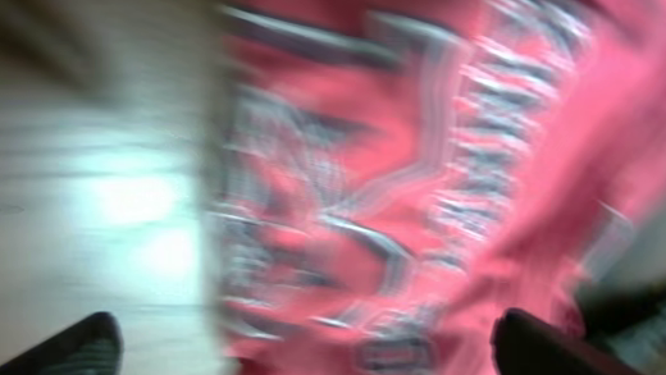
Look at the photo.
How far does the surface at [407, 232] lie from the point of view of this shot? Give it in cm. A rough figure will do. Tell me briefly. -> The range from the camera to the surface at [407, 232] is 18 cm.
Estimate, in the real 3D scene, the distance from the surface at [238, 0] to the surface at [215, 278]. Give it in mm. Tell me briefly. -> From the surface at [238, 0] to the surface at [215, 278] it is 116 mm.
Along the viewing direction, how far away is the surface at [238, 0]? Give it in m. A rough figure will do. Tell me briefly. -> From the viewpoint of this photo, the surface at [238, 0] is 0.13 m away.
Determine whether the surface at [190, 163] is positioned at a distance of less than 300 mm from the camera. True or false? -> true
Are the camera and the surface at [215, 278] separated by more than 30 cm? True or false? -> false
